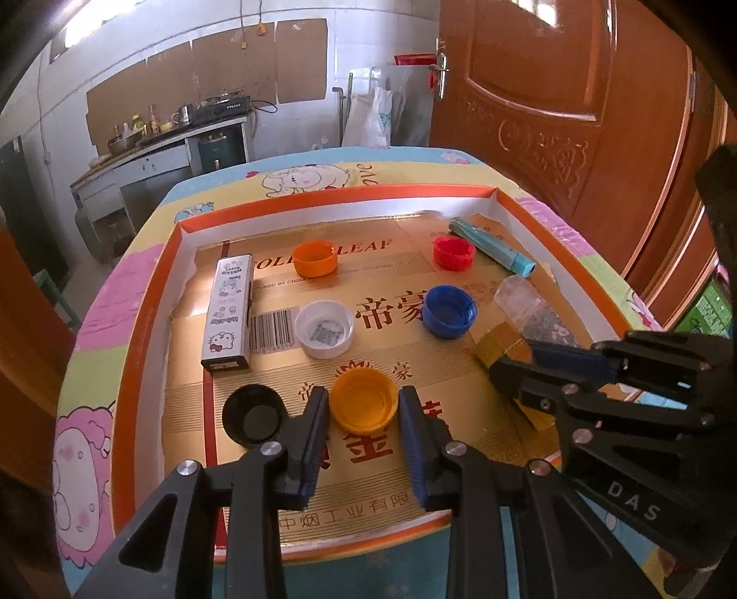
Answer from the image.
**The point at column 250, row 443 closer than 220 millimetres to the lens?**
Yep.

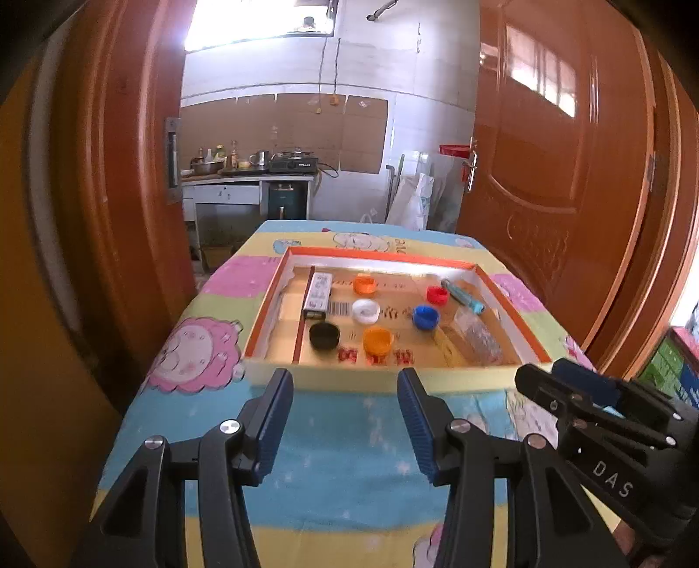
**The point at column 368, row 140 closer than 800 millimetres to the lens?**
Nope.

